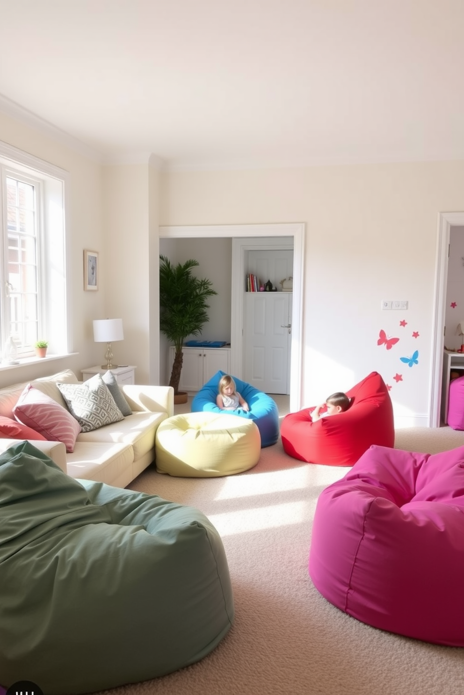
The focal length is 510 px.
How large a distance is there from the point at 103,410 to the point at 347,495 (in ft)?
7.07

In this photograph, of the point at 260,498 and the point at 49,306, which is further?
the point at 49,306

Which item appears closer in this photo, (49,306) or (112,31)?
(112,31)

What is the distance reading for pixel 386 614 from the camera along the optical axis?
2.03 meters

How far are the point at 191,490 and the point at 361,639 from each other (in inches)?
69.7

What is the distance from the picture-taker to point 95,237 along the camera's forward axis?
5398mm

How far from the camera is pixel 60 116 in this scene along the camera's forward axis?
168 inches

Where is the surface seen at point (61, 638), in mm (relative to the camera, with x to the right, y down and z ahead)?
(-553, 946, 1664)

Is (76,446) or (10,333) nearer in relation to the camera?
(76,446)

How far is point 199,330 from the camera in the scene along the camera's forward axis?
7.19 meters

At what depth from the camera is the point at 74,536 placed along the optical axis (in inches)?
77.9

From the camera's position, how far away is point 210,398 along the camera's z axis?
495 centimetres

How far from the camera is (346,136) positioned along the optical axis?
4719mm

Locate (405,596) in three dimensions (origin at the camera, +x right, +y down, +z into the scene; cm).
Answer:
(67, 96, 197)

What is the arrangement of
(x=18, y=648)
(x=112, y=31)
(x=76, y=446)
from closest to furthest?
(x=18, y=648)
(x=112, y=31)
(x=76, y=446)

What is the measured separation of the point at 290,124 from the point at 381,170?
134 cm

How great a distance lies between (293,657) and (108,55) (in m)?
3.37

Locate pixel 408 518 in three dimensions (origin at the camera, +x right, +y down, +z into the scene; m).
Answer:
(0.71, 0.69, 2.07)

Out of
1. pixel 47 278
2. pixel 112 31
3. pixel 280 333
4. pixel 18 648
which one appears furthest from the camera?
pixel 280 333

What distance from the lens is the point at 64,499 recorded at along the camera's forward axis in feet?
7.14

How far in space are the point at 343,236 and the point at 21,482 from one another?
422 centimetres

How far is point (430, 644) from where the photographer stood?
2.00 metres

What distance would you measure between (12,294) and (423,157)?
4.12 m
